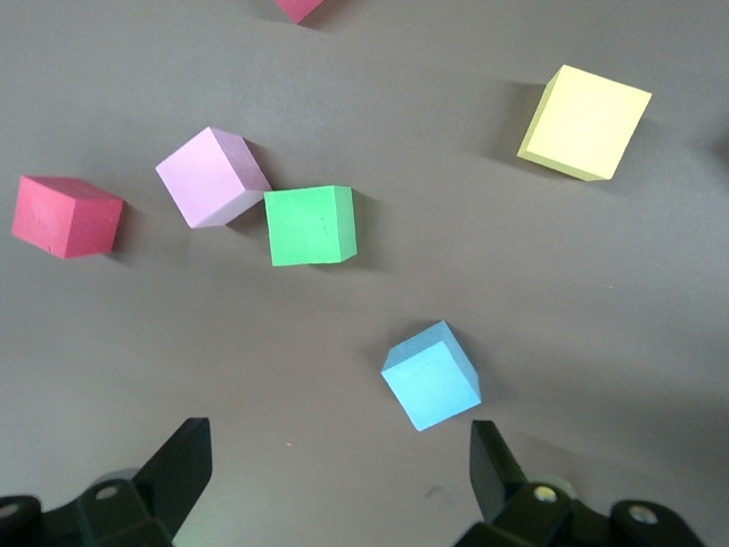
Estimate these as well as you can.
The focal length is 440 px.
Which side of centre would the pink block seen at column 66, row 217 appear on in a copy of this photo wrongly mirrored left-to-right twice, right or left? Left.
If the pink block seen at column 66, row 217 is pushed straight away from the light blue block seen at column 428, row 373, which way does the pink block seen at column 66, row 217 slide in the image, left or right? Left.
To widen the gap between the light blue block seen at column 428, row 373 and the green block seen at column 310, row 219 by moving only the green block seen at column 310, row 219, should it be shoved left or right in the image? Left.
